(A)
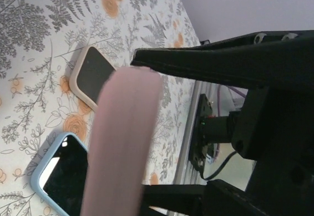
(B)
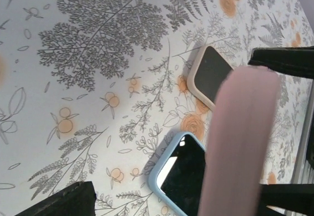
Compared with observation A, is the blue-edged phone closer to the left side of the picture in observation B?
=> no
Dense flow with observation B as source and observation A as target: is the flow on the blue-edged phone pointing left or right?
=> left
